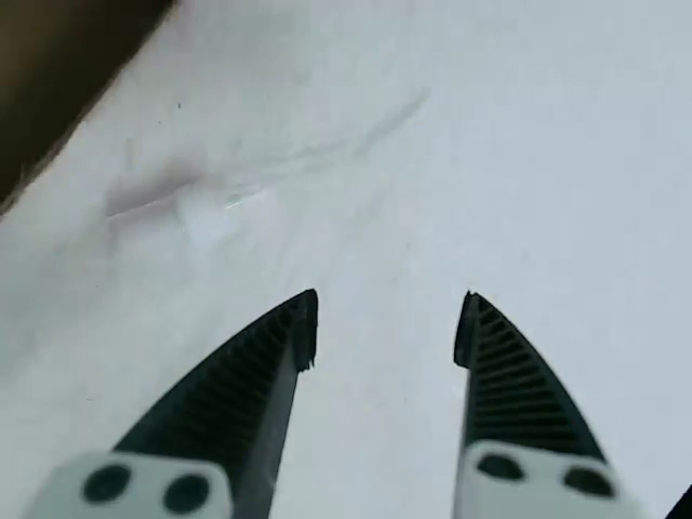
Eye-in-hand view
In this image, the depth of the point at (484, 130) is roughly 280mm.
The camera is separated from the point at (381, 400) by 284mm.
From the viewpoint of this photo, the point at (543, 280) is 322mm away.
Looking at the point at (222, 135) and the point at (446, 314), the one further back is the point at (446, 314).
The real-world distance between the point at (234, 171) and the point at (446, 314) is approximately 149mm.
In camera coordinates, the point at (547, 413) has a depth of 91mm.
